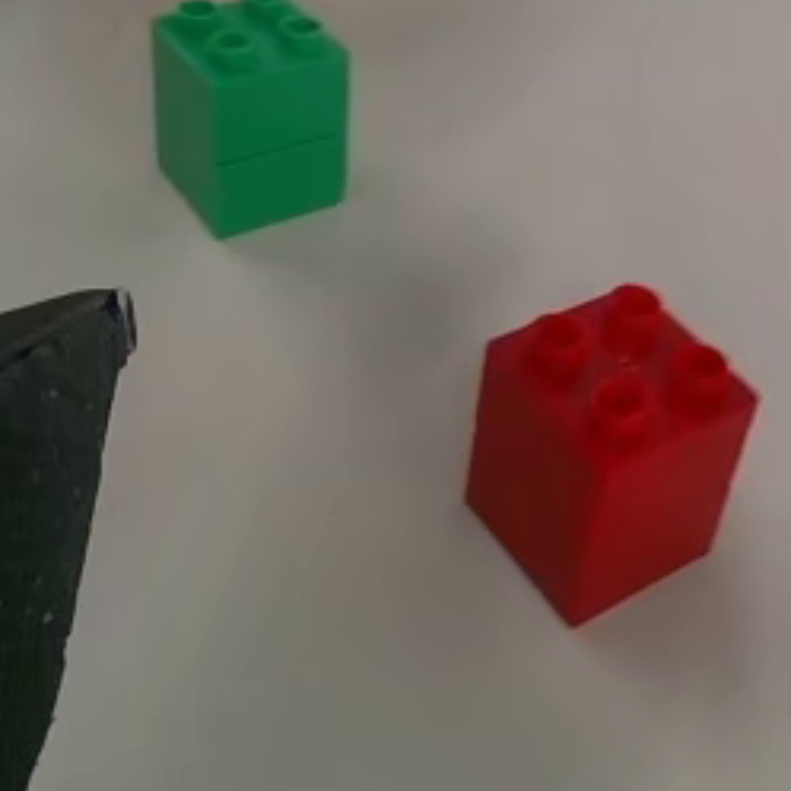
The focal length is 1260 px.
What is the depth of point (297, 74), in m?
0.25
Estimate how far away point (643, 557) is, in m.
0.20
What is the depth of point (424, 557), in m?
0.21
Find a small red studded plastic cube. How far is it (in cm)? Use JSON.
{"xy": [614, 420], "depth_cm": 17.9}
